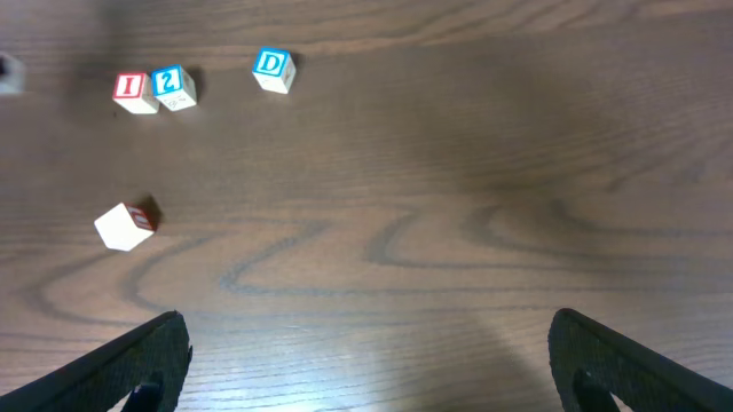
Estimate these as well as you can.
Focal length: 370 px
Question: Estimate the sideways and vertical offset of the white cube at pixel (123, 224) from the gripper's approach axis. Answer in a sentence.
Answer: The alignment correction needed for the white cube at pixel (123, 224) in the gripper frame is 22.0 centimetres to the left and 8.6 centimetres down.

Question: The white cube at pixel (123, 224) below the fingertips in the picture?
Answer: No.

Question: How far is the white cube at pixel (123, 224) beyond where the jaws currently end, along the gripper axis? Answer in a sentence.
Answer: The white cube at pixel (123, 224) lies ahead of the gripper tips, along the gripper axis, by 22.4 centimetres.

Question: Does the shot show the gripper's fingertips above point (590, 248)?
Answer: No.

